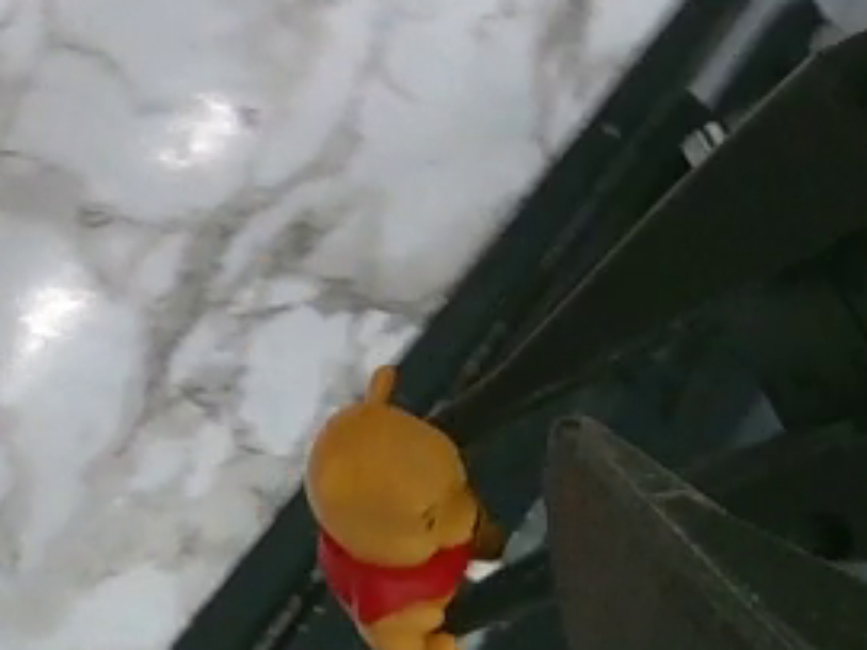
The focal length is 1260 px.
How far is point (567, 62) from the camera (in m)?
0.53
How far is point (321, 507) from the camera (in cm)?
19.7
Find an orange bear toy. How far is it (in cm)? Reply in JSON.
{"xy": [404, 526], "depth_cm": 19.4}
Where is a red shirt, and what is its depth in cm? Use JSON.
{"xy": [375, 590], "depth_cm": 20.3}
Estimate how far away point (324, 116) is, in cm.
46.6
